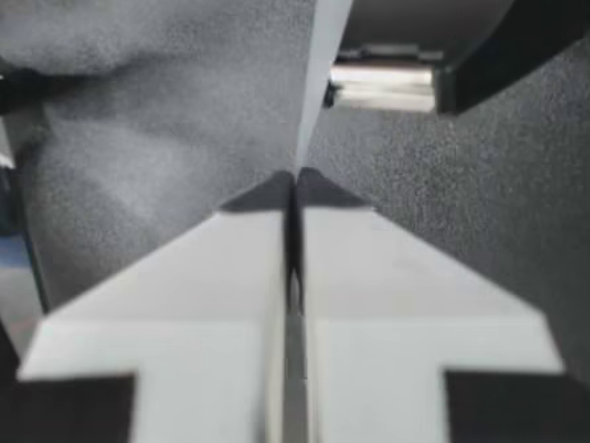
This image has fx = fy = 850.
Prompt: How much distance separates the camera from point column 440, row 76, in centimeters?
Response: Roughly 15.9 cm from the viewpoint.

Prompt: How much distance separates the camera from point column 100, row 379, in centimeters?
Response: Roughly 6.2 cm from the viewpoint.

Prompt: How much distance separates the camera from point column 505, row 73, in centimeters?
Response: Roughly 16.6 cm from the viewpoint.

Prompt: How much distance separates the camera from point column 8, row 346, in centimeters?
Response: Roughly 160.0 cm from the viewpoint.

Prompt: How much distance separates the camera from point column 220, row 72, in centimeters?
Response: Roughly 29.1 cm from the viewpoint.

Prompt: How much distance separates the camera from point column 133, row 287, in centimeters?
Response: Roughly 7.6 cm from the viewpoint.

